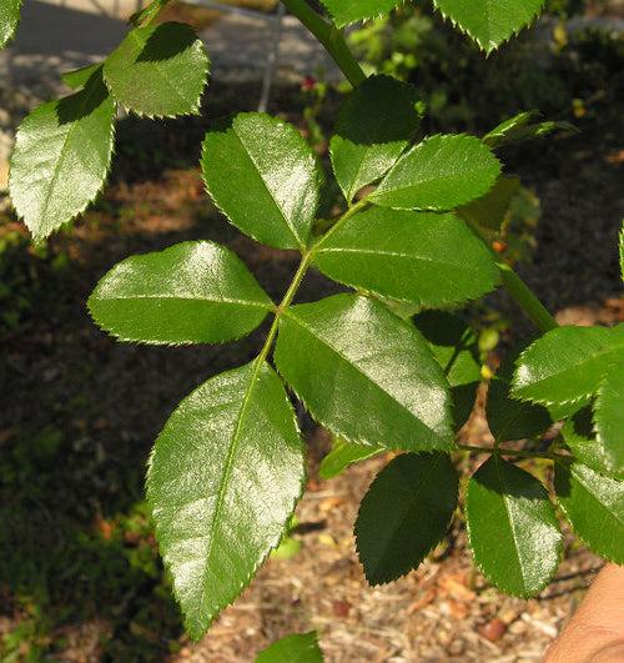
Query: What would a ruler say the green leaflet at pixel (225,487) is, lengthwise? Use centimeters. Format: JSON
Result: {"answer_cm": 5.0}
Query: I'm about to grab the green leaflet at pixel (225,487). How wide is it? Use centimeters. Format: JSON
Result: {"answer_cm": 2.7}
